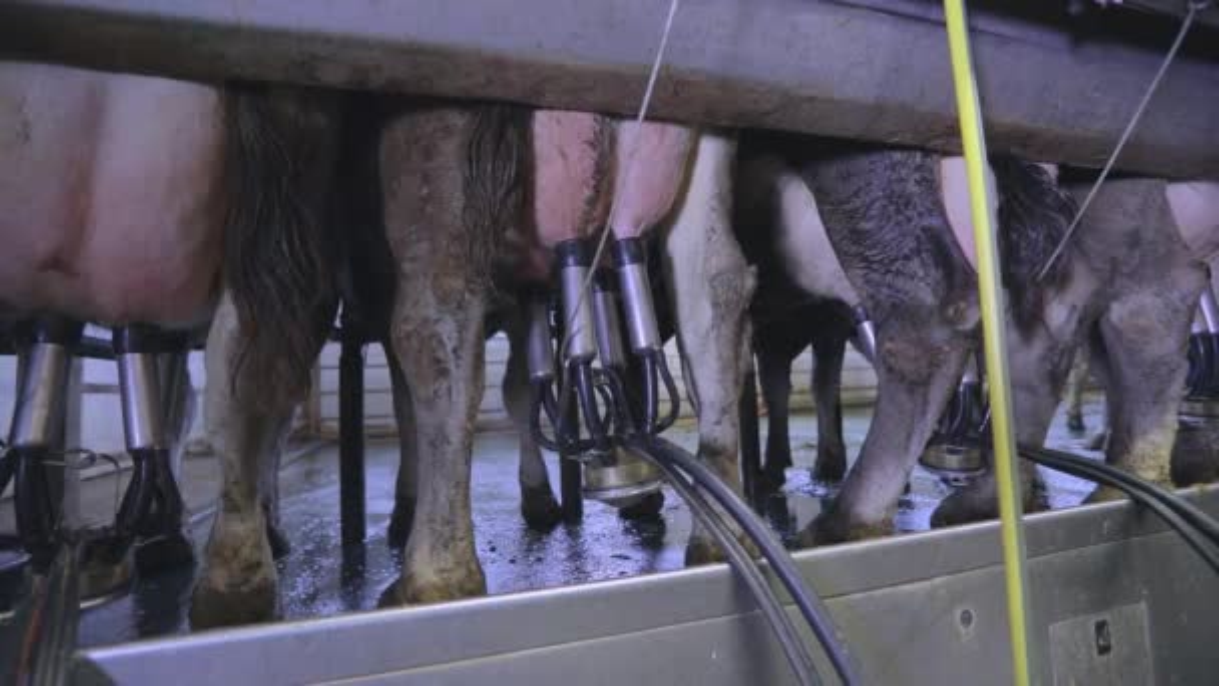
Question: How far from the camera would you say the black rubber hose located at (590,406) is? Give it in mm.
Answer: About 1134 mm

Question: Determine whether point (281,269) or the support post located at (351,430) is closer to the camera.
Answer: Point (281,269)

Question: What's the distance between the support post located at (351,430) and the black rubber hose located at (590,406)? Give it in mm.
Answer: About 769 mm

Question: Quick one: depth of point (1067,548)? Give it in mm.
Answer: About 1189 mm

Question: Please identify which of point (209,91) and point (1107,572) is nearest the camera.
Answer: Point (209,91)

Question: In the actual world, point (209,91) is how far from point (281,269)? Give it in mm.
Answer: About 224 mm

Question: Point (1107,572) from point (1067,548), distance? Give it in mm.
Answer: About 87 mm

